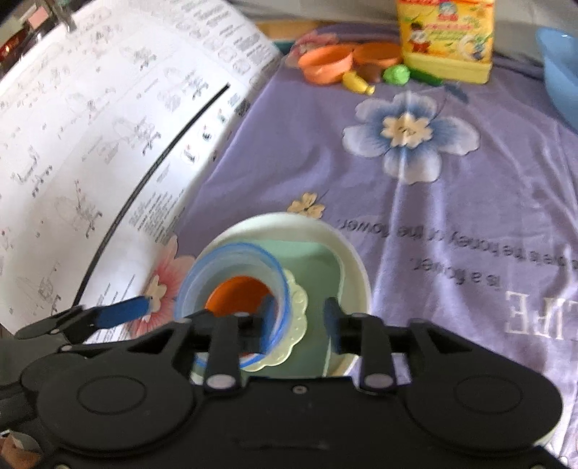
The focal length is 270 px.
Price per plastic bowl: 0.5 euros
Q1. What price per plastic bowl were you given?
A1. The price given is 0.5 euros per plastic bowl.

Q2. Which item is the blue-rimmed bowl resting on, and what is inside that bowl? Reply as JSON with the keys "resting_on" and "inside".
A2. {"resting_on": "stacked plates", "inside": "orange bowl"}

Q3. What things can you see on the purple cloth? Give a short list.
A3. stacked plates and bowls, toy-like food pieces, a yellow package, a blue item

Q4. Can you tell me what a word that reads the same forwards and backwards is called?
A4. It is called a palindrome.

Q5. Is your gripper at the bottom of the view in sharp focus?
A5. No, the dark gripper at the bottom looks blurry.

Q6. quick q: the pale green square plate at (x=307, y=260) farther from cam than the surface at (x=194, y=86)? Yes or no?
A6. no

Q7. Farther one, the large printed paper sheet at (x=90, y=126) or the small scalloped plate at (x=298, y=321)?
A7. the large printed paper sheet

Q8. Estimate, in the real 3D scene, the distance from the orange bowl at (x=235, y=292) to the cream plate at (x=347, y=245). Report lengths in inches. A rough figure will do. Write numbers in words.
A8. four inches

